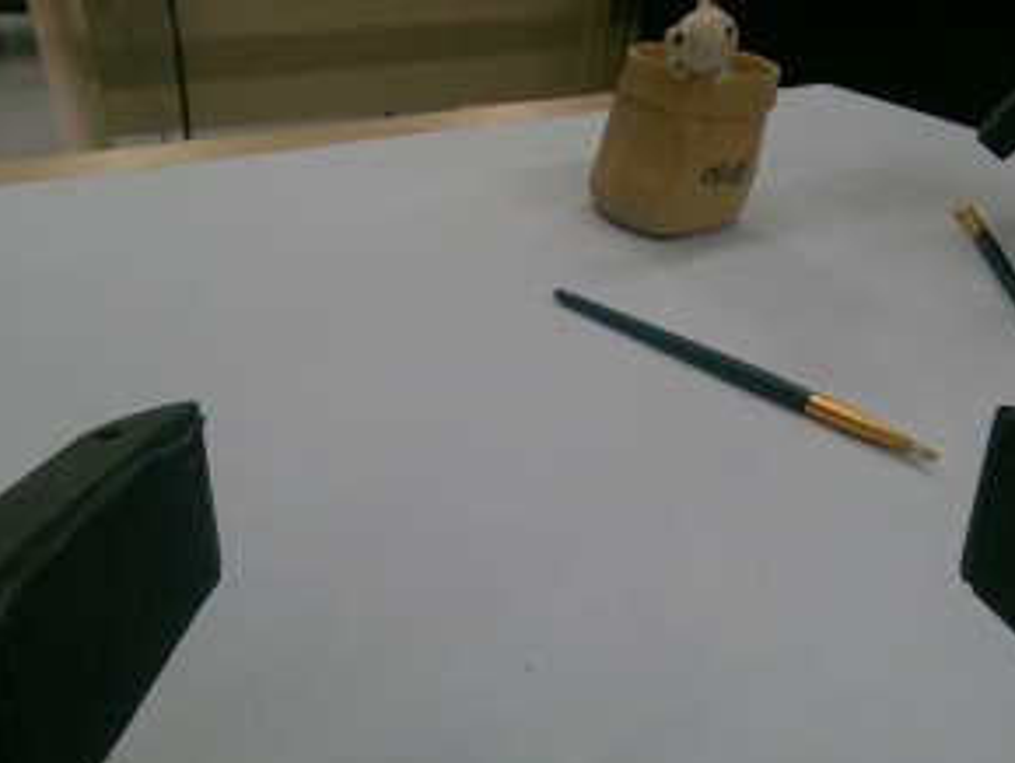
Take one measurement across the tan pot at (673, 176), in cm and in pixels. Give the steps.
Physical size: about 7.3 cm
Edges: (658, 236), (698, 77)
Apparent size = sqrt((698 - 658)^2 + (236 - 77)^2) = 164 px
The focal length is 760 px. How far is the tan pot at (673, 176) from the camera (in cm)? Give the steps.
Depth = focal length * physical size / apparent size = 760 * 7.3 / 164 = 33.8 cm
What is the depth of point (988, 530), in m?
0.090
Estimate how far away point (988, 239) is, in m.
0.402
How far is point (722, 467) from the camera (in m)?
0.239
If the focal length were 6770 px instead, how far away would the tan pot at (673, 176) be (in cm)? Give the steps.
Depth = focal length * physical size / apparent size = 6770 * 7.3 / 164 = 301.3 cm
